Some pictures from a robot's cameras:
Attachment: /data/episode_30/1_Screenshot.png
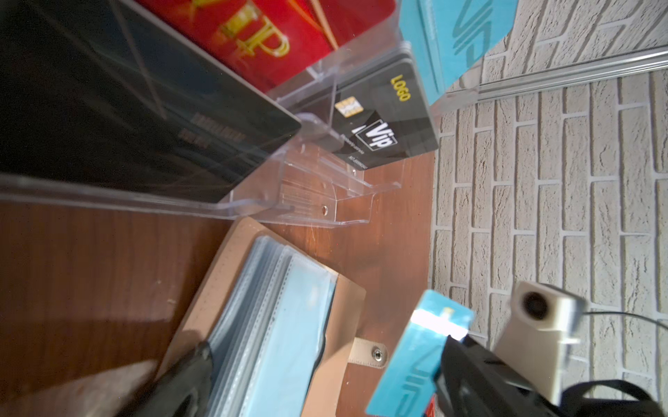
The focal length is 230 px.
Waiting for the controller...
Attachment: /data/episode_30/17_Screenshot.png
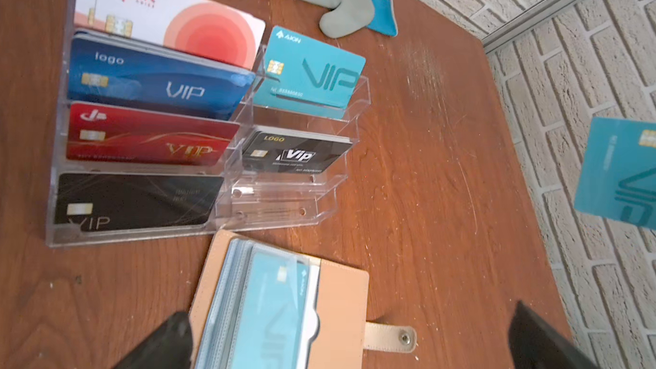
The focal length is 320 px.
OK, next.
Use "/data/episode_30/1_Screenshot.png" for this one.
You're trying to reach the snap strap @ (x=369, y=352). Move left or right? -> right
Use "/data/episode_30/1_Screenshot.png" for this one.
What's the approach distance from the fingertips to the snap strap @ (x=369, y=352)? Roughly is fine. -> approx. 0.09 meters
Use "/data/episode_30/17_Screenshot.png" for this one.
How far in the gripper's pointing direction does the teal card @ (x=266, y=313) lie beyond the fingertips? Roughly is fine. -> approx. 0.10 meters
